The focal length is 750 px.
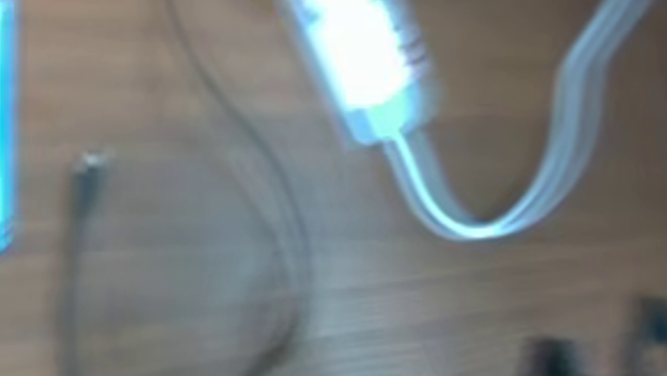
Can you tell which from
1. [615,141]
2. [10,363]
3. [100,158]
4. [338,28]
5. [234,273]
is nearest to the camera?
[10,363]

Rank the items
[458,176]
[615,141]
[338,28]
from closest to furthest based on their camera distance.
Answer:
[338,28] → [458,176] → [615,141]

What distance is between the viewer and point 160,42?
46.0 centimetres

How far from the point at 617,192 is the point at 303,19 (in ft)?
1.26

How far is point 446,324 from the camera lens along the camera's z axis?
60.9 cm

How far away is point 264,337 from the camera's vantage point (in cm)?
50.1

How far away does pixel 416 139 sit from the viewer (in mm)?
599

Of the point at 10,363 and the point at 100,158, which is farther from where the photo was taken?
the point at 100,158

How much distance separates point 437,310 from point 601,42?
1.084 ft

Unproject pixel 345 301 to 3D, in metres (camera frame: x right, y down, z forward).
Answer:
(0.005, 0.080, 0.546)

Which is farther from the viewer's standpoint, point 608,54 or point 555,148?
point 608,54

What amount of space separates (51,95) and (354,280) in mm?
253

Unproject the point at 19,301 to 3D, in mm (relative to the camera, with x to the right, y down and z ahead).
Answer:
(-175, 64, 398)

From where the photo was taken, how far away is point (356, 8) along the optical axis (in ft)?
1.74

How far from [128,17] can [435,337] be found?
13.20 inches

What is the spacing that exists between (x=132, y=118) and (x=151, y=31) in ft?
0.19

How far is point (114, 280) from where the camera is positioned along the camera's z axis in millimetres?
434

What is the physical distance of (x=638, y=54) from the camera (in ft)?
2.62

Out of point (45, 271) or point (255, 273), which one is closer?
point (45, 271)

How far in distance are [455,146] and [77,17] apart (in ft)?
1.06

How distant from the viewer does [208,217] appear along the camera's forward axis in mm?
478

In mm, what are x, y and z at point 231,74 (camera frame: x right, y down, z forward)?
(-69, -75, 493)

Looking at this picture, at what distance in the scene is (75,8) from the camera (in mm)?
425
